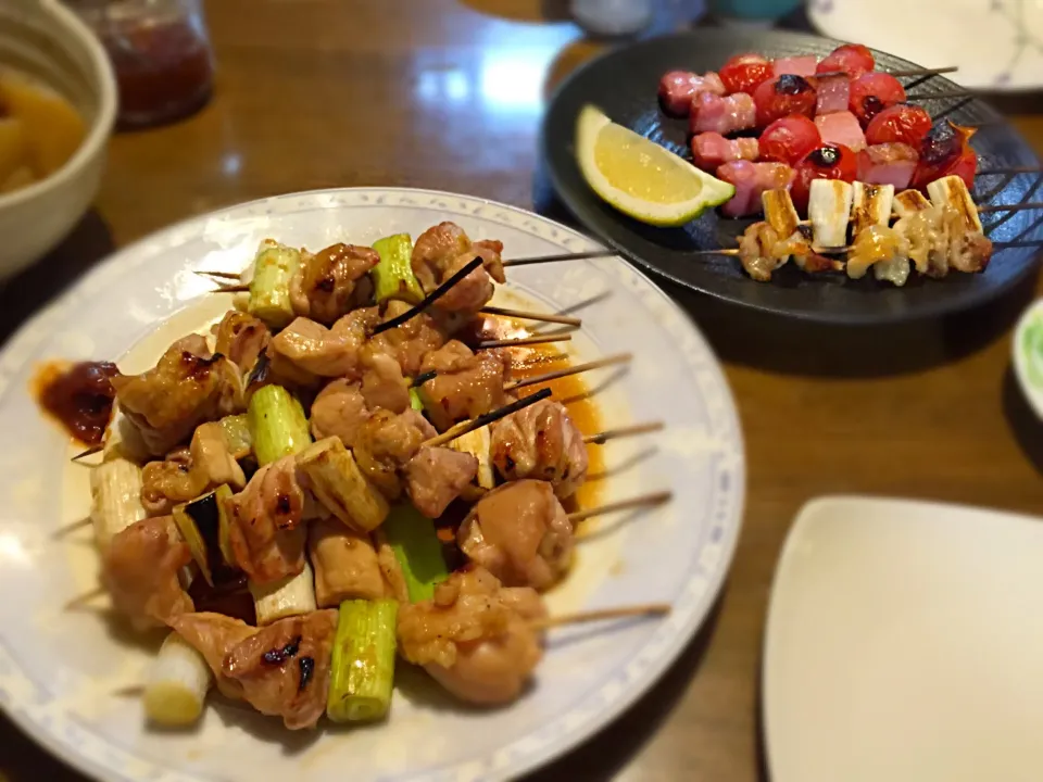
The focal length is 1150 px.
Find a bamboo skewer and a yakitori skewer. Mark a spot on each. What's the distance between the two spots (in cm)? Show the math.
Bamboo skewer: pixel (602, 615), depth ≈ 33.1 cm
Yakitori skewer: pixel (504, 263), depth ≈ 40.6 cm
Offset in the image plane ≈ 11.4 cm
Depth offset = 40.6 - 33.1 = 7.5 cm
Total distance = √(offset in the image plane² + depth offset²) = √(11.4² + 7.5²) = 13.6 cm
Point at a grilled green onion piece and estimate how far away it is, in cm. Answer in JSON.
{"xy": [362, 660], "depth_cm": 31.8}
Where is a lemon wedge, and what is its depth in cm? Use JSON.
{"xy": [642, 174], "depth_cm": 44.5}
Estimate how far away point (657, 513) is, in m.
0.348
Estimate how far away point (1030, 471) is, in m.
0.340
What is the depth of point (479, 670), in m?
0.315
